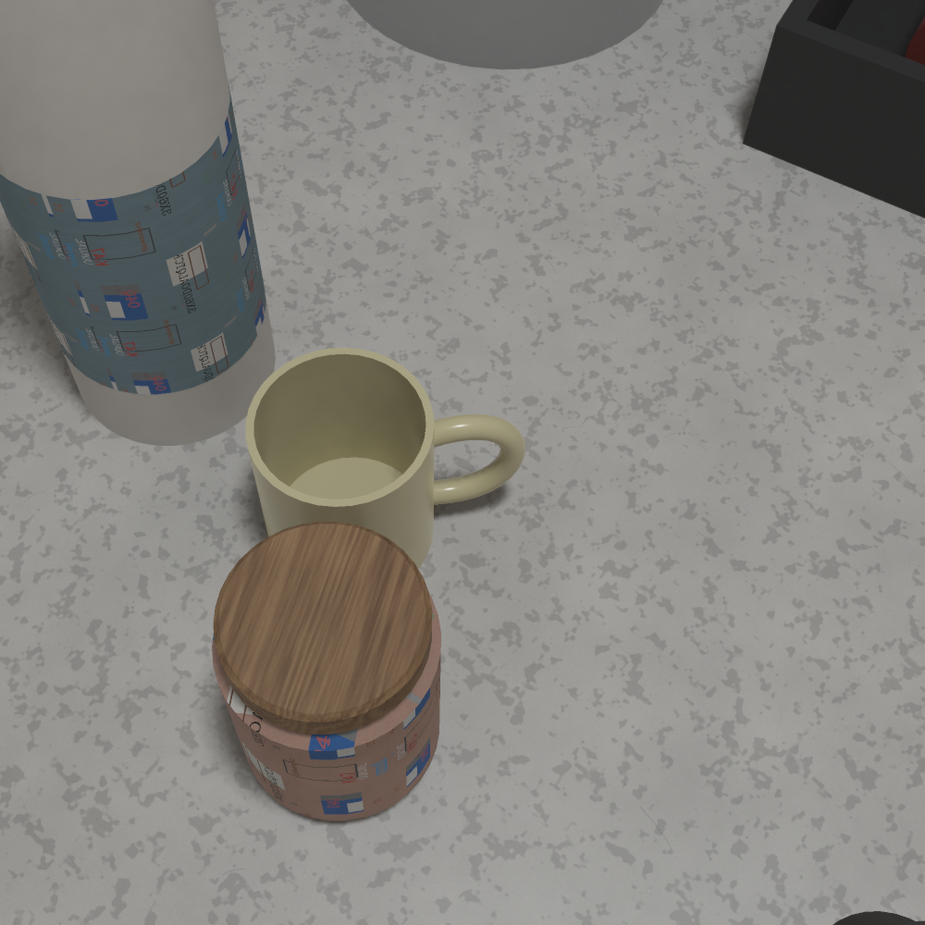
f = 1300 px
Along the camera's viewing axis, the mug seen at (x=363, y=448) is 548 millimeters out.
The distance between the lens and the jar seen at (x=330, y=668) is 397 millimeters.
Between the surface at (x=492, y=721) and the jar seen at (x=330, y=668), the distance is 121 millimeters.
The range from the camera to the surface at (x=769, y=95) is 627 millimeters.
